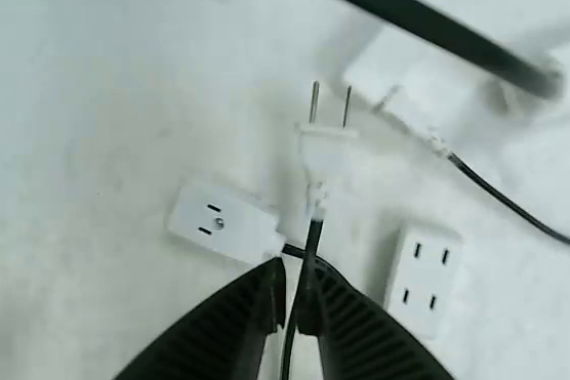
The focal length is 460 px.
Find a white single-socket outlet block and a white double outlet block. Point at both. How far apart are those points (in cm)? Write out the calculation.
White single-socket outlet block: pixel (220, 222), depth ≈ 23.5 cm
White double outlet block: pixel (420, 281), depth ≈ 21.1 cm
Offset across the image ≈ 9.8 cm
Depth offset = 23.5 - 21.1 = 2.4 cm
Distance = √(offset across the image² + depth offset²) = √(9.8² + 2.4²) = 10.1 cm
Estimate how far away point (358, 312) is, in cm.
11.2
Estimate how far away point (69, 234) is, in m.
0.27
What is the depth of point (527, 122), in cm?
20.7
